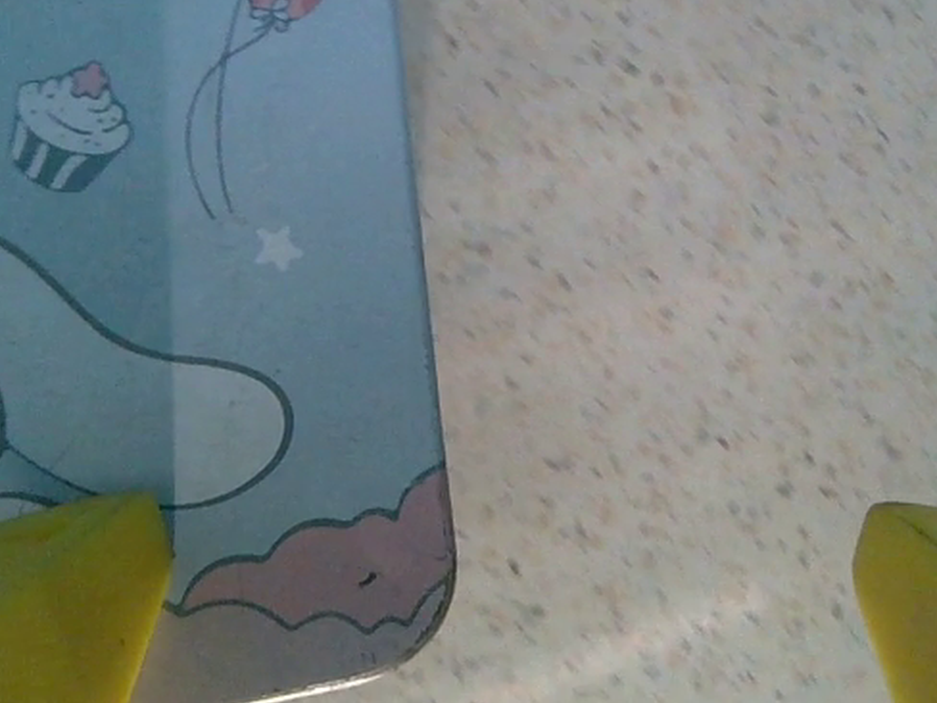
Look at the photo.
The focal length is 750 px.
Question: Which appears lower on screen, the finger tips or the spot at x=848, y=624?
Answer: the spot at x=848, y=624

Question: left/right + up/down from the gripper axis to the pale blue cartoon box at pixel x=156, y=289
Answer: 46 mm left and 26 mm up

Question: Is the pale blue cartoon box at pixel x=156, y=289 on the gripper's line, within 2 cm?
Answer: no

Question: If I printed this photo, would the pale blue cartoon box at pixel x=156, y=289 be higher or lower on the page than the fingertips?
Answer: higher

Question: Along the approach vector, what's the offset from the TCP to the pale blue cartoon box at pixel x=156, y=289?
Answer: 16 mm

